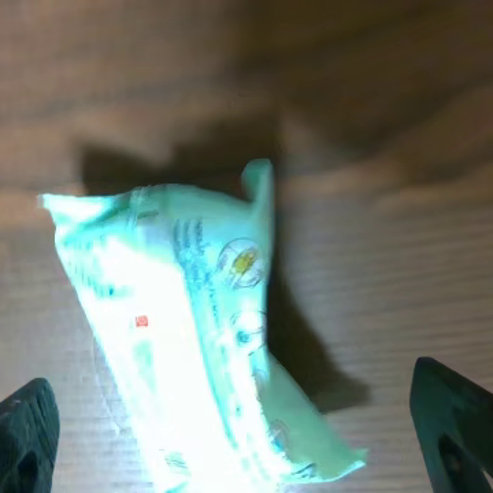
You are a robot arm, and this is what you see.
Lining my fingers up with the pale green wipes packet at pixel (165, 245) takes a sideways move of 1.5cm left.
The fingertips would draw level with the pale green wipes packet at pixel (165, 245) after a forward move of 4.0cm.
